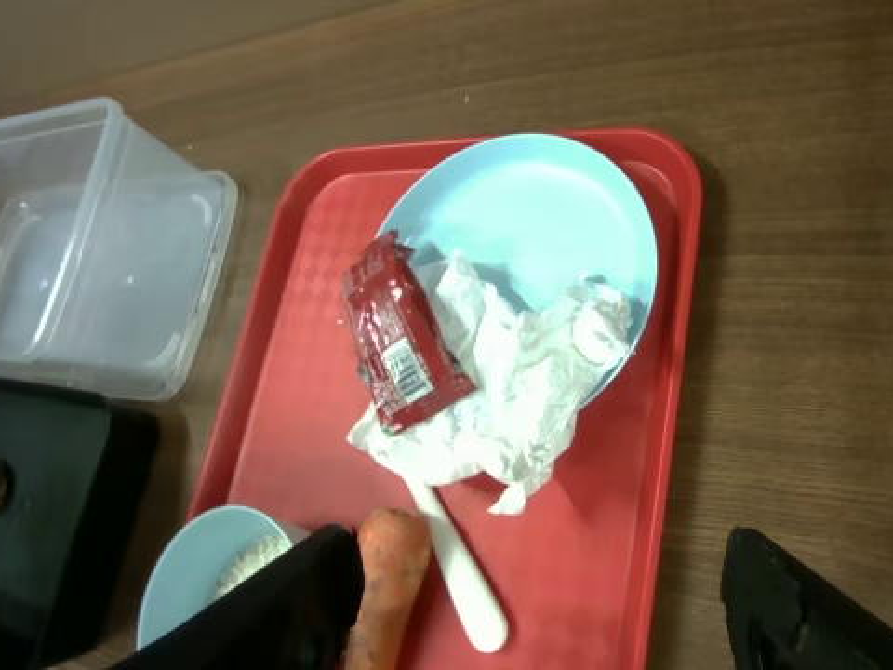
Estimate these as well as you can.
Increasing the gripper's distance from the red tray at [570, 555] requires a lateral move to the left.
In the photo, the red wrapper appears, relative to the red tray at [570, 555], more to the left.
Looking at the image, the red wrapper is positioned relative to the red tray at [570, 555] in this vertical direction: up.
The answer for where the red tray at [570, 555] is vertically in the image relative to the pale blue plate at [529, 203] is down.
